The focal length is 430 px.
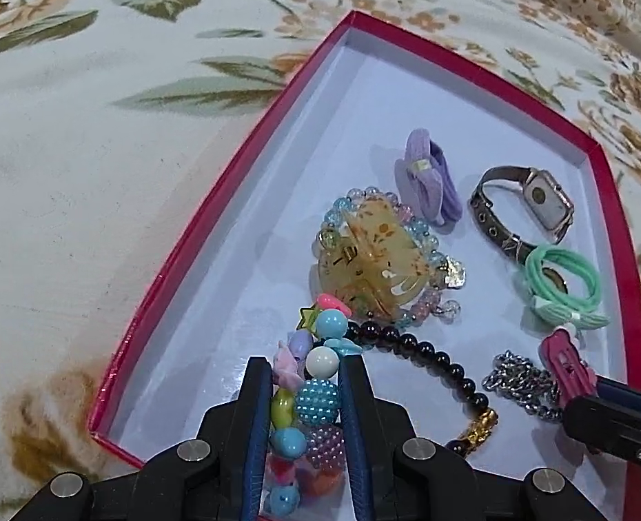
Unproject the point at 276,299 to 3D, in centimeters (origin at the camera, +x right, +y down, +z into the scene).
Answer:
(-1.8, 1.6, 17.1)

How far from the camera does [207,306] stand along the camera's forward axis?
161mm

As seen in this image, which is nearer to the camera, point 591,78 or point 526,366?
point 526,366

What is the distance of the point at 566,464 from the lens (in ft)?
0.52

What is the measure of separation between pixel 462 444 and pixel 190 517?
0.12m

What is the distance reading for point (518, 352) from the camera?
190 millimetres

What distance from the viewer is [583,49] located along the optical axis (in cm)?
44.9

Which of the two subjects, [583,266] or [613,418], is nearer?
[613,418]

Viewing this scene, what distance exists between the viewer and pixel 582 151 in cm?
29.9

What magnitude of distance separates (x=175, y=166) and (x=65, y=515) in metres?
0.17

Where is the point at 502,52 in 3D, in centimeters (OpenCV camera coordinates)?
(19.1, -21.4, 37.7)

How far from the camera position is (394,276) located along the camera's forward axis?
159 mm

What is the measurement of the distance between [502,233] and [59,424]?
0.23m

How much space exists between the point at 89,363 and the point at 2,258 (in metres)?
0.07

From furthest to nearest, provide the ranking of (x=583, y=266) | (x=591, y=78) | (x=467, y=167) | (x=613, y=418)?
1. (x=591, y=78)
2. (x=467, y=167)
3. (x=583, y=266)
4. (x=613, y=418)

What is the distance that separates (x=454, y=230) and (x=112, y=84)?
0.22 m

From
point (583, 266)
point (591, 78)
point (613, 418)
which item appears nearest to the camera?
point (613, 418)

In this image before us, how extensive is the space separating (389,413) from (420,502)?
26mm

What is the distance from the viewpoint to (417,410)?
16.2 cm

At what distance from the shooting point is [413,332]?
18.2 centimetres

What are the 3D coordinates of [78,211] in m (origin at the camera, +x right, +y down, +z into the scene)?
(-0.114, -0.023, 0.178)

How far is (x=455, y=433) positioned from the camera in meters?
0.16

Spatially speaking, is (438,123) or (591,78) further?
(591,78)
